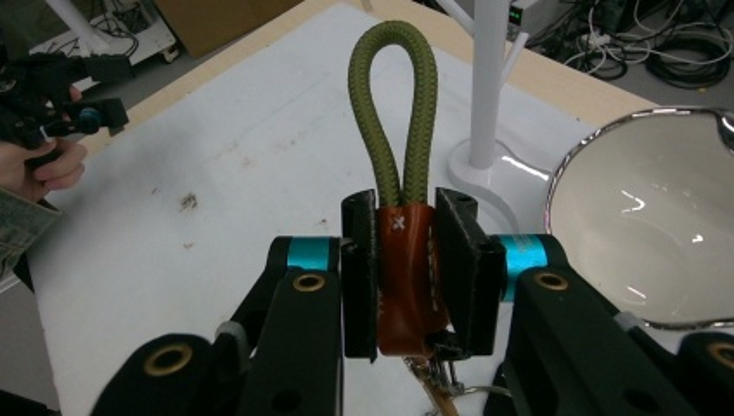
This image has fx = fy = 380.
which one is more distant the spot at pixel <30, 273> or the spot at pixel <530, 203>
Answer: The spot at pixel <30, 273>
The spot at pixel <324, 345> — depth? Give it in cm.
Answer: 5.4 centimetres
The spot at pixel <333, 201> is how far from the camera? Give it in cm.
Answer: 36.1 centimetres
